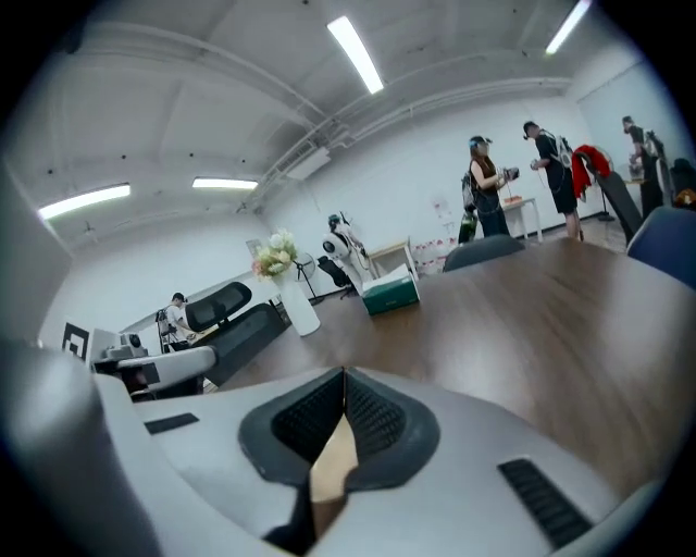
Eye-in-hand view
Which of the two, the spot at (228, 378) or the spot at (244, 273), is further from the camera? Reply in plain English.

The spot at (244, 273), by depth.

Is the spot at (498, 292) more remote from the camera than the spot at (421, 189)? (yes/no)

no

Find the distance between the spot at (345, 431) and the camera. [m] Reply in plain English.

Roughly 0.19m from the viewpoint.

